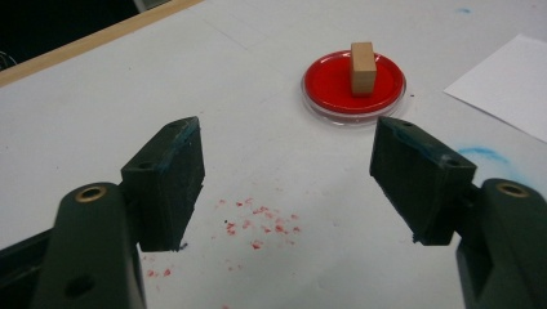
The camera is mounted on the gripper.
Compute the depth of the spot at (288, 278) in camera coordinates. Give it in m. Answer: 0.148 meters
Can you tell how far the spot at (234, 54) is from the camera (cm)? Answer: 28.9 centimeters
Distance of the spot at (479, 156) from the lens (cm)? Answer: 17.9 centimeters
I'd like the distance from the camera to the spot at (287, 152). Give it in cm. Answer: 20.1 centimeters
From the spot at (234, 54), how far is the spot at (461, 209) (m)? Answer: 0.261 meters
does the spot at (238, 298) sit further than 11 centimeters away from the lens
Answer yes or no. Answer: yes
